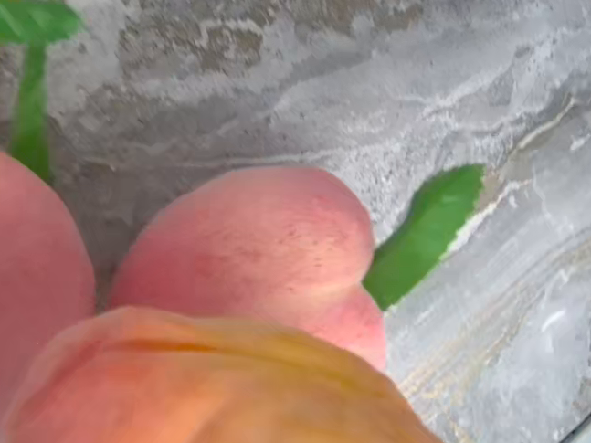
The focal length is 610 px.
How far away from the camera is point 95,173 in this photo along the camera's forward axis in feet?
0.621

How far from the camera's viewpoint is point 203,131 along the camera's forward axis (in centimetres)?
20.4

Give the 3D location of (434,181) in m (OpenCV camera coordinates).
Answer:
(0.051, -0.013, 0.240)

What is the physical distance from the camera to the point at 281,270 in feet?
0.467

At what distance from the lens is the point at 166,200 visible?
0.198 meters

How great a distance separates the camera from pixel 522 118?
0.849 feet

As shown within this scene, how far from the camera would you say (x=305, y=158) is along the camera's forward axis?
0.718 feet

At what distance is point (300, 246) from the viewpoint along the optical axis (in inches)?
5.69

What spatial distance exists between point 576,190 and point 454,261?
0.066 m

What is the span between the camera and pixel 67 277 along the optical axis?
0.123 meters

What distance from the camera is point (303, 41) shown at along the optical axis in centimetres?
22.1

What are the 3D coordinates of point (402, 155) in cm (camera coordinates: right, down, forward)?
(3.8, -2.2, 23.5)

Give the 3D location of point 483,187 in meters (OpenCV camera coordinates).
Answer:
(0.071, -0.011, 0.248)

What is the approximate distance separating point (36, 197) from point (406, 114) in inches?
5.89
